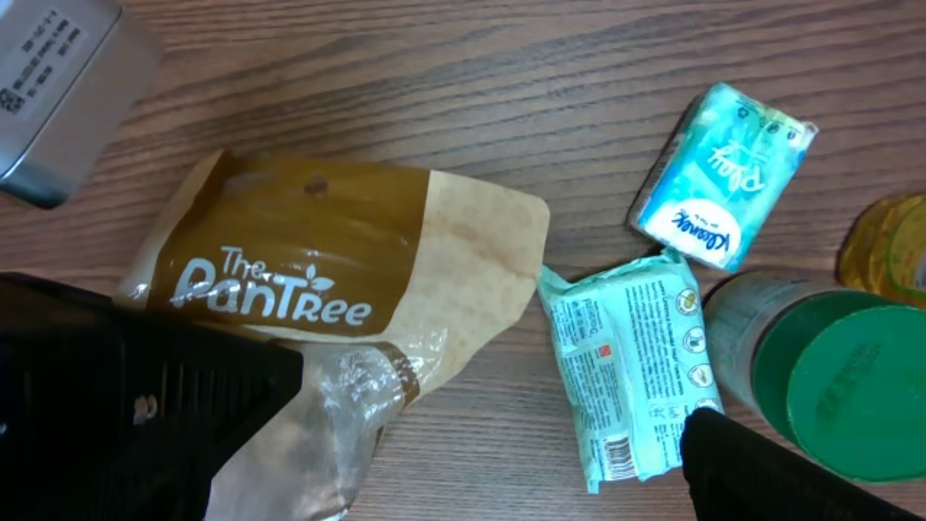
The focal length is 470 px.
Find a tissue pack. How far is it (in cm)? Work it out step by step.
Location: (719, 174)
Opposite edges: (680, 251), (760, 103)
Size in the image = sqrt((760 - 680)**2 + (251 - 103)**2) = 168 px
True size ~ 7.3 cm
Depth = focal length * true size / size in the image = 470 * 7.3 / 168 = 20.4 cm
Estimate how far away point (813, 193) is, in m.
0.235
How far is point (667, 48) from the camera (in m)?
0.233
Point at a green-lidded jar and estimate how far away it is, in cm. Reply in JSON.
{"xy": [839, 382], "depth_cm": 16.4}
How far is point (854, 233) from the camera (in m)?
0.233
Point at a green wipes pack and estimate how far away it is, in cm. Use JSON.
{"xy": [630, 363], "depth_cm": 22.9}
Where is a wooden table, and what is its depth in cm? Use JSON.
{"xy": [478, 87], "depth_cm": 24.4}
